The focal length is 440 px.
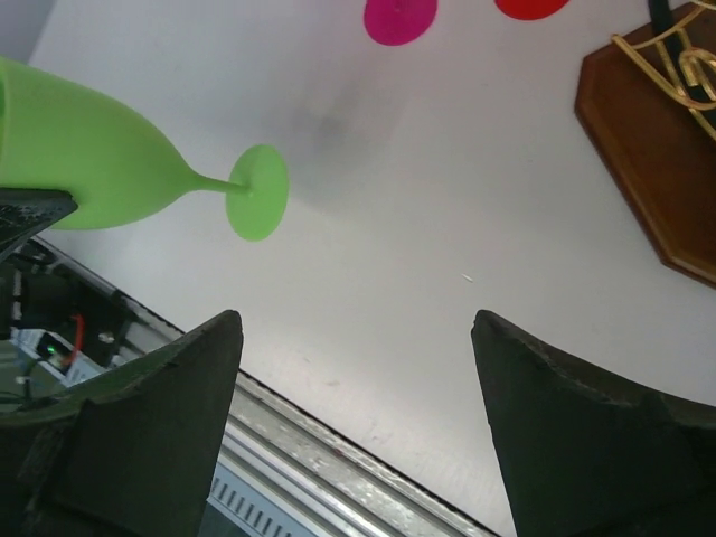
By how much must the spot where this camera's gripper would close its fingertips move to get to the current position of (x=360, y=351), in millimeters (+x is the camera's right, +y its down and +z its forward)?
(1, 60, 253)

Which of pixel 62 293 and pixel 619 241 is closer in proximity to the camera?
pixel 619 241

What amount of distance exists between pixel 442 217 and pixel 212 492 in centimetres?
35.1

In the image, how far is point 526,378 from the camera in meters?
0.102

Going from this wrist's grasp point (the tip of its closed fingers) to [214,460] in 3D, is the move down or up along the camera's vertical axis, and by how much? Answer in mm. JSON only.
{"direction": "down", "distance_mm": 36}

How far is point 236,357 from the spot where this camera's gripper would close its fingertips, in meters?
0.041

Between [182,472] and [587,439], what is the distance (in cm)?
8.4

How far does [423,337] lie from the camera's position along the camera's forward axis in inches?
15.21

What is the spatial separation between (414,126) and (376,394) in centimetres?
25.0

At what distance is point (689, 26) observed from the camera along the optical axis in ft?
1.117

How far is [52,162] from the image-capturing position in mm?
200

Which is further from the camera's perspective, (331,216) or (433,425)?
(331,216)

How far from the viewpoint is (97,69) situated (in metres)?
0.547

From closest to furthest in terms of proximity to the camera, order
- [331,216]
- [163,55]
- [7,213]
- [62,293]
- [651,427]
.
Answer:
[651,427], [7,213], [331,216], [62,293], [163,55]

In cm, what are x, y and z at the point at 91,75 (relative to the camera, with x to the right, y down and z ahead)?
(-34.4, -24.5, 55.0)

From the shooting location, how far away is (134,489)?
0.254 ft

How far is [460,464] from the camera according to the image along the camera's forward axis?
36.4 centimetres

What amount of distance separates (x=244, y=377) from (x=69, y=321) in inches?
9.16

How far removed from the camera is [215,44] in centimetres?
49.5

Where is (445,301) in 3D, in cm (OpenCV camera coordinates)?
(7.4, 2.9, 38.4)

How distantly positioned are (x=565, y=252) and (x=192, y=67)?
1.466 ft

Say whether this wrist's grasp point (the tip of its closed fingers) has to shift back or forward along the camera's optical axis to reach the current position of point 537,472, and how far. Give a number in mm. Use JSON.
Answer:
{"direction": "back", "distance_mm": 53}

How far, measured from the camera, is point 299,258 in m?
0.432

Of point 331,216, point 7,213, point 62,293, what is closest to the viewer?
point 7,213

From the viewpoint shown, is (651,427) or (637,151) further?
(637,151)

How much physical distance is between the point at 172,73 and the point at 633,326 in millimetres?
541

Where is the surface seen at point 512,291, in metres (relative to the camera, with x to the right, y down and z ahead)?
(0.128, 0.019, 0.368)
